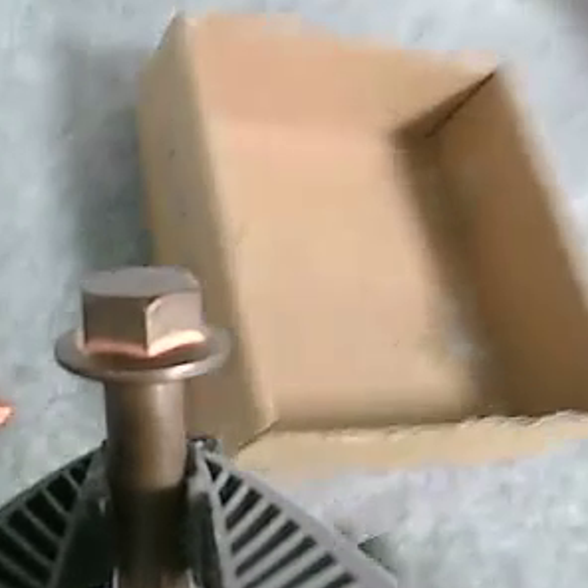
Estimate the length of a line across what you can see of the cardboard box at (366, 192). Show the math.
True size ~ 16.5 cm
Opposite edges: (335, 37), (420, 462)
Apparent size = sqrt((420 - 335)**2 + (462 - 37)**2) = 433 px
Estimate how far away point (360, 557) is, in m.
0.103
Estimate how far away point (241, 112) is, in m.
0.368
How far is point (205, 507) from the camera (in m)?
0.117
